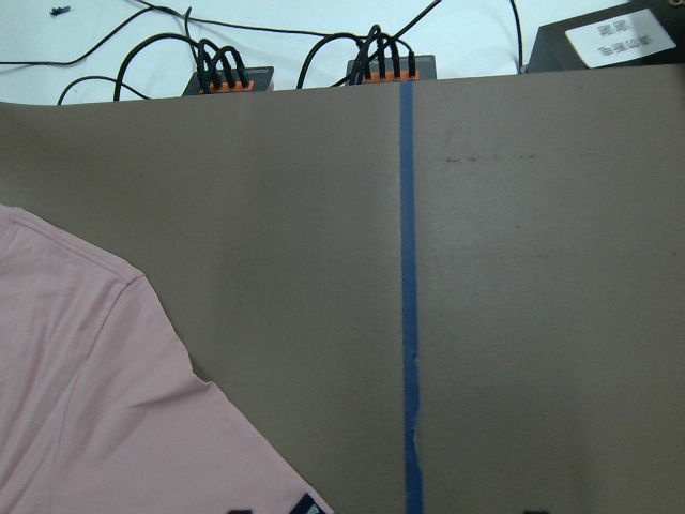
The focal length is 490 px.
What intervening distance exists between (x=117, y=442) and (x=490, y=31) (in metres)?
0.531

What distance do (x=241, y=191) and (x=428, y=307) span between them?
168 mm

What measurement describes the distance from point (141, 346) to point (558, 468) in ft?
0.902

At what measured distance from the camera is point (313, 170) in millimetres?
382

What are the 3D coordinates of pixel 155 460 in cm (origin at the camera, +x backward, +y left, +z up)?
(-31.0, 11.8, -12.9)

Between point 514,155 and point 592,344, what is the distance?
0.476ft

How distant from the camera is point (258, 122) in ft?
1.333

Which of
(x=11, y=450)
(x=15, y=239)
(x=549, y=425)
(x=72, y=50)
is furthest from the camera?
(x=72, y=50)

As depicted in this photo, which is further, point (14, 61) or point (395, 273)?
point (14, 61)

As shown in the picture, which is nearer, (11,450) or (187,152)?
(11,450)

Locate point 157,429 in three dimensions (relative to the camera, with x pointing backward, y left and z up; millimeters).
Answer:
(-318, 120, -112)

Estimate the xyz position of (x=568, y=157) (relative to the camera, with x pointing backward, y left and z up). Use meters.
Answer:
(-0.362, -0.165, 0.071)

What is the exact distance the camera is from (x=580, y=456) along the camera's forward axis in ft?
0.932

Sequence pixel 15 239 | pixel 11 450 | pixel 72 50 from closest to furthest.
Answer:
pixel 11 450, pixel 15 239, pixel 72 50

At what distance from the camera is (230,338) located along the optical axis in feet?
1.104

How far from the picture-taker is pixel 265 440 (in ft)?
1.008

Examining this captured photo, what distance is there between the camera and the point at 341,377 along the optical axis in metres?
0.318

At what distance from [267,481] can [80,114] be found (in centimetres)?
34.6

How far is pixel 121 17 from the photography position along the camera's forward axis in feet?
2.080

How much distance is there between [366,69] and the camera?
0.496 meters

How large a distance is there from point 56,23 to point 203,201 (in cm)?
45.8

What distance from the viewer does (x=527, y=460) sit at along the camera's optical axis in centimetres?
28.6
